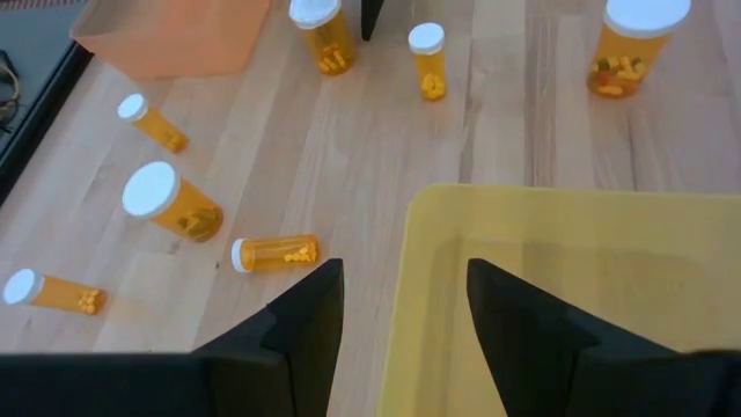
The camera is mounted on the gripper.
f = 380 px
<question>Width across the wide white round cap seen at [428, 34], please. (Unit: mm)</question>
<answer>Approximately 26 mm.</answer>
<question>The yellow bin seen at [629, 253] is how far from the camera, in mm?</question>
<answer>Approximately 238 mm.</answer>
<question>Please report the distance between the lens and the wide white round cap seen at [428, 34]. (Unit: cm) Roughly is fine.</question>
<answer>Approximately 28 cm.</answer>
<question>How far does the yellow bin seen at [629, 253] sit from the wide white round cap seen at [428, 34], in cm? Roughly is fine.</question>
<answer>Approximately 20 cm.</answer>
